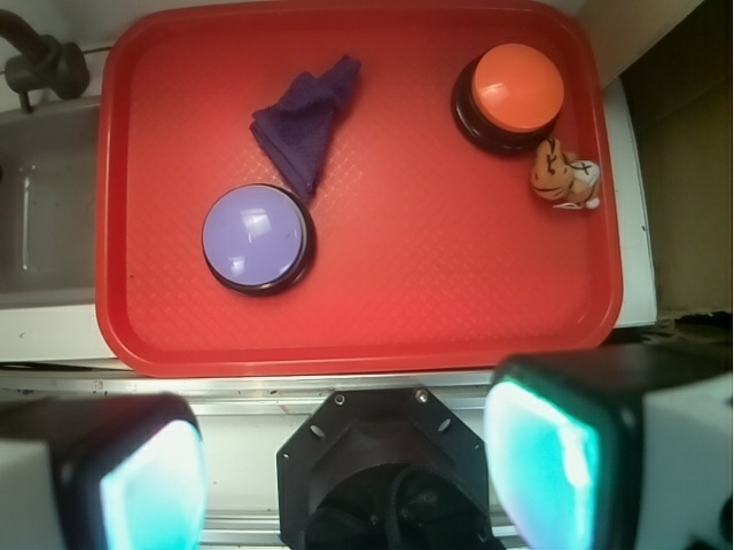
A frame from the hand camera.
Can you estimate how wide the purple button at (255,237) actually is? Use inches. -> 3.1 inches.
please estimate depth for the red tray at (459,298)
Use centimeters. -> 29.6 centimeters.
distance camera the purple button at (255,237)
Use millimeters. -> 267 millimeters.
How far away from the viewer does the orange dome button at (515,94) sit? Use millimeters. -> 274 millimeters.
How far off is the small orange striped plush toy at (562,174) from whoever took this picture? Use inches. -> 10.6 inches.
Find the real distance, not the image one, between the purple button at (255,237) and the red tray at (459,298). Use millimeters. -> 162 millimeters.
